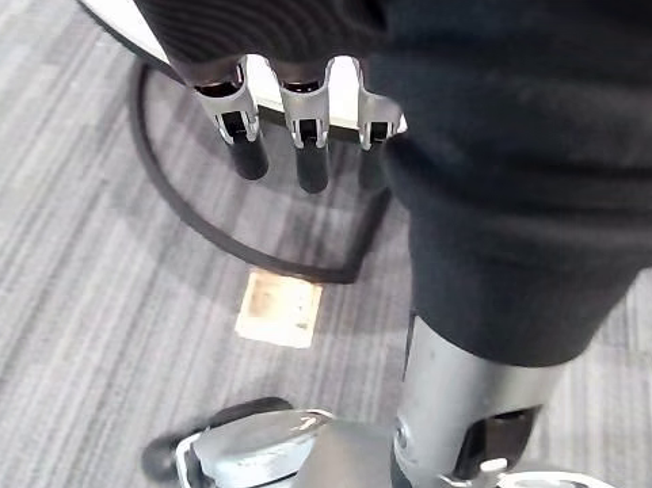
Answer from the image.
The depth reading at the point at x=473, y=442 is 0.082 meters.
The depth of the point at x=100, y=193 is 0.691 meters.
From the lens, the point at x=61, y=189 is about 0.691 meters away.
